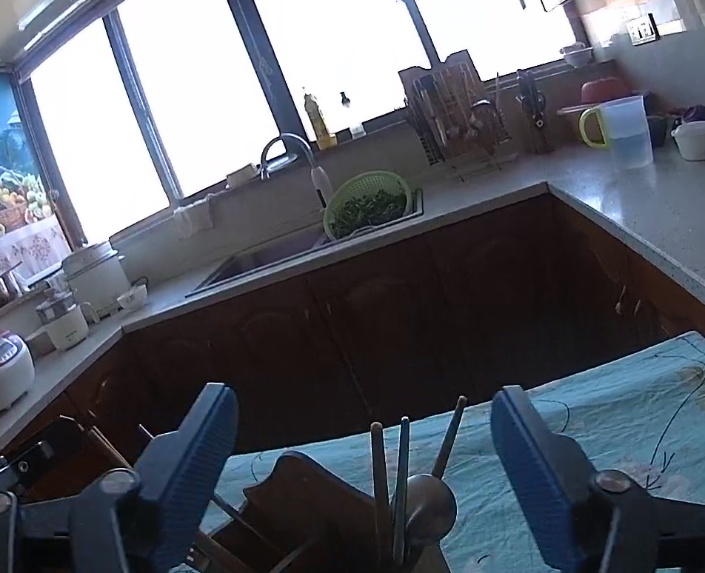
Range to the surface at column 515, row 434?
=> 10.0 cm
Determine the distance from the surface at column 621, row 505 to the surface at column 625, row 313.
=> 81.7 cm
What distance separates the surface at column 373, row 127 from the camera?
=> 172.9 cm
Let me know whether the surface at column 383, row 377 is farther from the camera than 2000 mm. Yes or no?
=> no
